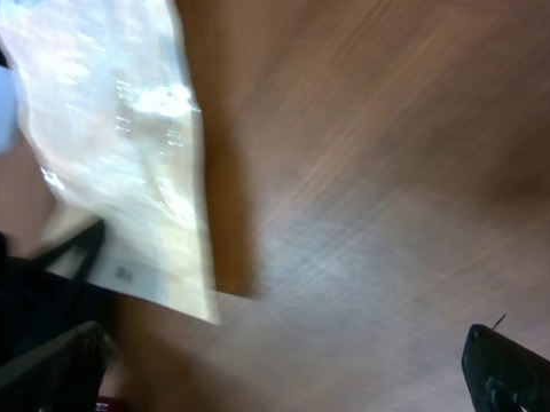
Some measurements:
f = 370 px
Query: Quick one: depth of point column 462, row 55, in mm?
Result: I'd estimate 117 mm.
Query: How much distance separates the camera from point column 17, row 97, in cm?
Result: Estimated at 28.7 cm.
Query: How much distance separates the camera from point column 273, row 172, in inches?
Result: Point column 273, row 172 sits about 6.6 in away.
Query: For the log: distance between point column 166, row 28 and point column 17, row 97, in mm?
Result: ~178 mm
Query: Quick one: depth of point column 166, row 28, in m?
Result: The depth is 0.183 m.
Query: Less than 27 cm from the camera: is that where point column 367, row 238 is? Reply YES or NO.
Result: YES
